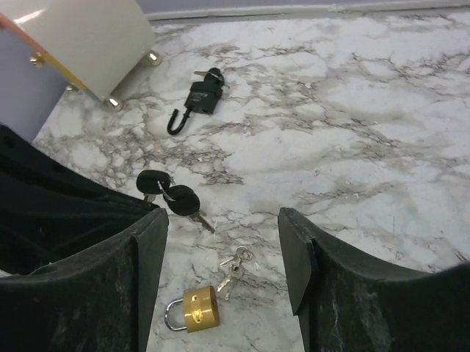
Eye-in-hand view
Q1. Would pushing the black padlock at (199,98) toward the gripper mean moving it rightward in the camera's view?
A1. yes

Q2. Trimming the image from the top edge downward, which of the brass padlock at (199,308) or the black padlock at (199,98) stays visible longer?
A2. the brass padlock

